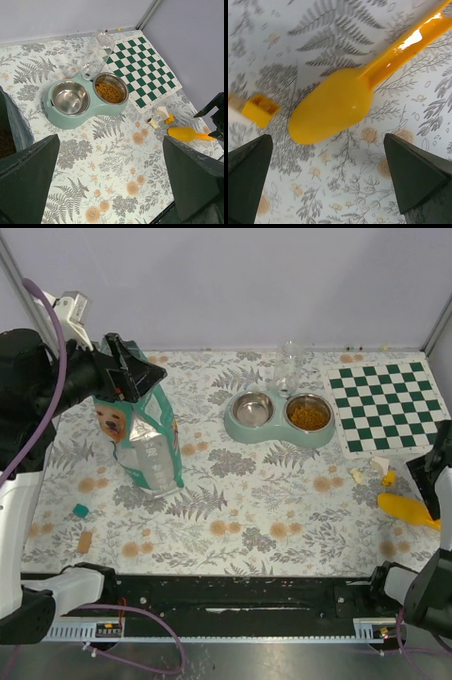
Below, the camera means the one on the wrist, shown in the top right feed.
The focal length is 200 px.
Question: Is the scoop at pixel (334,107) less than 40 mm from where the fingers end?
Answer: No.

